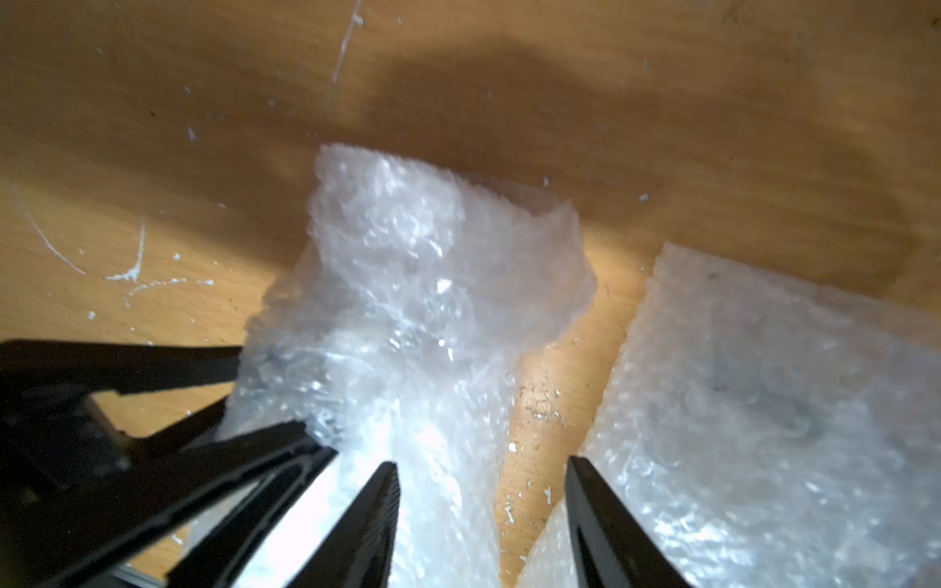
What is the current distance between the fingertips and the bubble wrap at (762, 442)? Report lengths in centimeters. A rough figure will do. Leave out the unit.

8

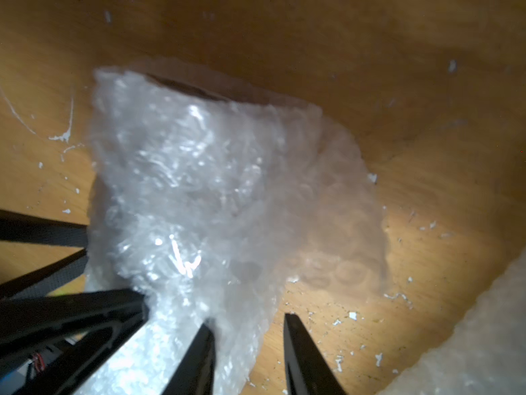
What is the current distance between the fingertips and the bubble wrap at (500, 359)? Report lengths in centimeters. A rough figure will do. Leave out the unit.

10

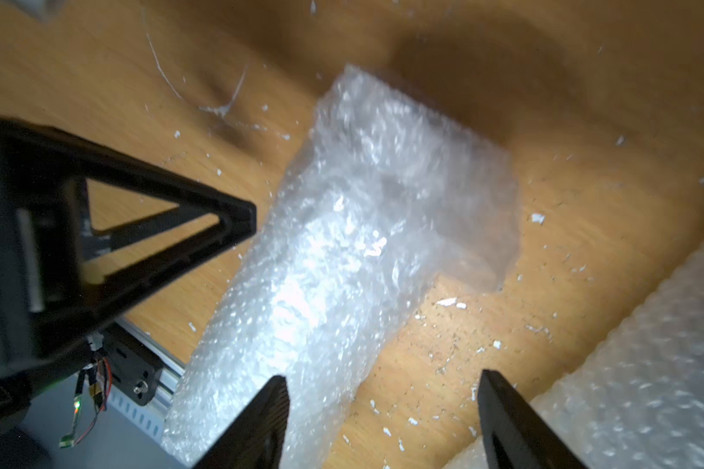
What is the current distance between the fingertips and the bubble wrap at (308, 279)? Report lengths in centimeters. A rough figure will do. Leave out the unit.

7

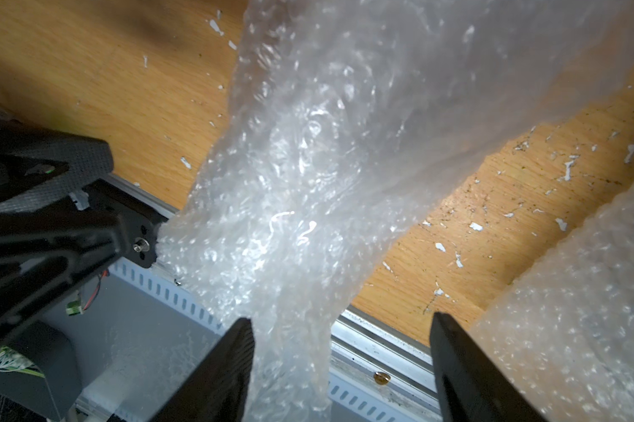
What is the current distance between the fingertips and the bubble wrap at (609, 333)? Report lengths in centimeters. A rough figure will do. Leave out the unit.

13

